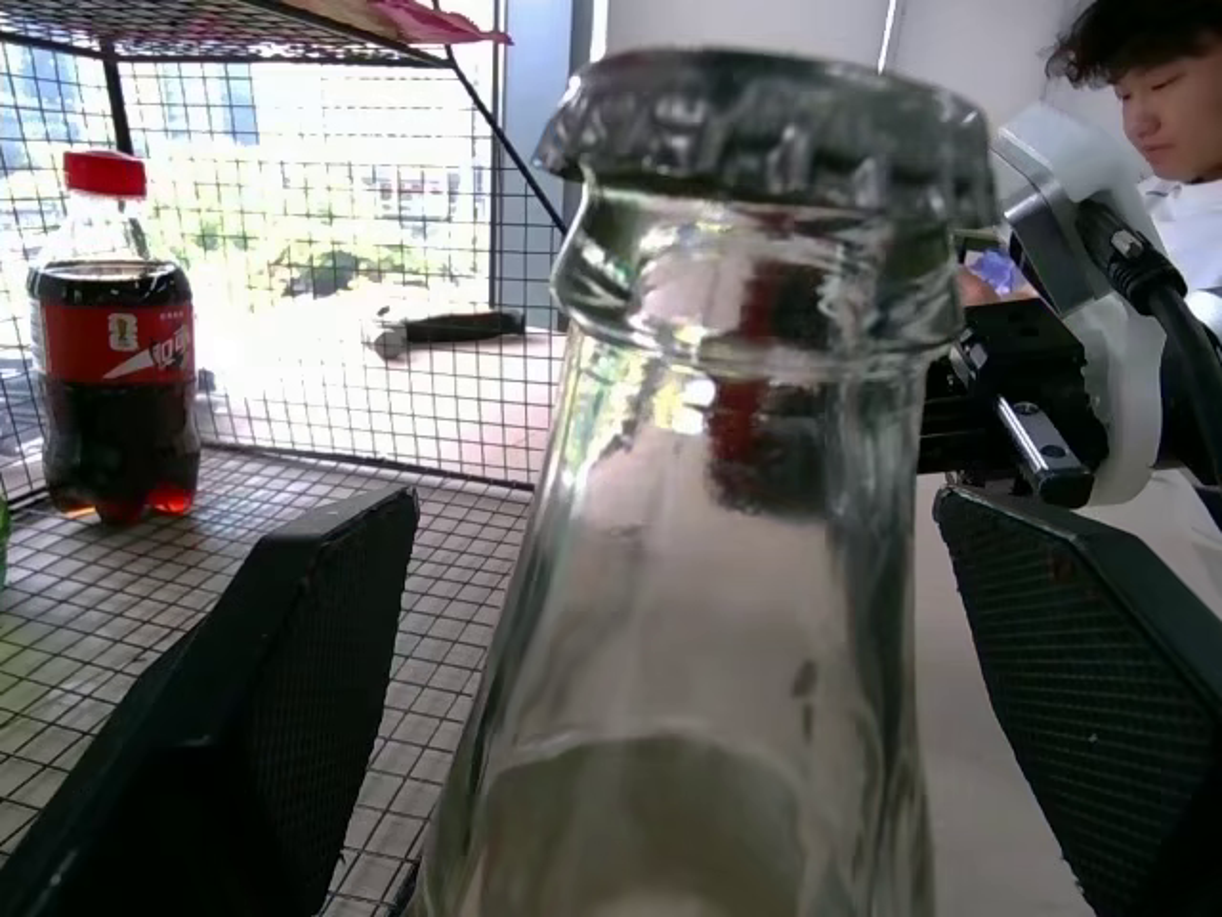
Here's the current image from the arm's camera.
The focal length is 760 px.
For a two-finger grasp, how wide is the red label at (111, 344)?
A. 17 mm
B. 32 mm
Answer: B
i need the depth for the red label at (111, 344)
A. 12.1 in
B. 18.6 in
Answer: A
